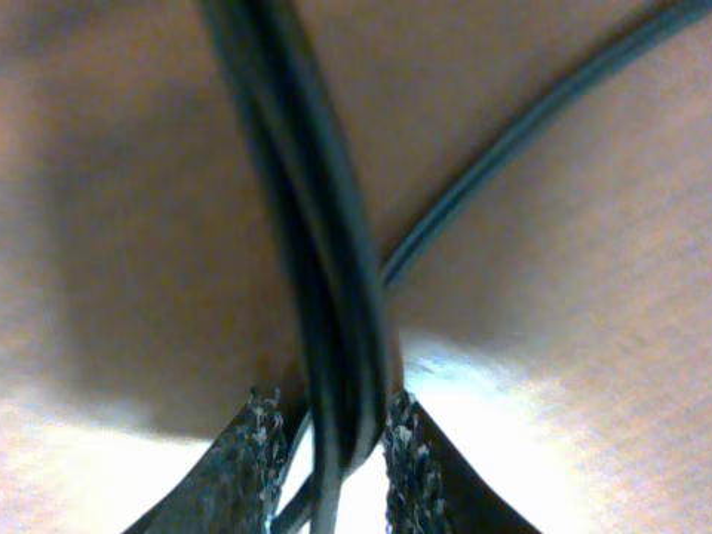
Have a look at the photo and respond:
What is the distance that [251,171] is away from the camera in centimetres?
8.4

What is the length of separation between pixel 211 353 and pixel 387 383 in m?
0.036

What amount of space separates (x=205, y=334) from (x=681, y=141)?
0.096 metres

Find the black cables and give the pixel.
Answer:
[298,193]

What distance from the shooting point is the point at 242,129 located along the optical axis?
0.082 metres

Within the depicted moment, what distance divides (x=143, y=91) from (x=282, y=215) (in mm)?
31

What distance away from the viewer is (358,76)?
8.2 centimetres

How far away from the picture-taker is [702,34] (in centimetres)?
8.7

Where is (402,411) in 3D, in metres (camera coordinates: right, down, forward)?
(0.009, 0.028, 0.093)

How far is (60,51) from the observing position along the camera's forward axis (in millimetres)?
75

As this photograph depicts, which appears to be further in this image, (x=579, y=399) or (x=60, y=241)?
(x=579, y=399)

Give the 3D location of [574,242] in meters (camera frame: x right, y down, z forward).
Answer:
(0.042, -0.005, 0.095)

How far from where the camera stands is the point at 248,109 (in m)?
0.081

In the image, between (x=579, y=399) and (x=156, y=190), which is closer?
(x=156, y=190)

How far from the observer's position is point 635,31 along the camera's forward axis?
0.282 ft

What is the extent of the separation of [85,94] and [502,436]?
0.105 meters

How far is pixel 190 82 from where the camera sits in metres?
0.079

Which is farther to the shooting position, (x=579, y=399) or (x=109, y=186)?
(x=579, y=399)
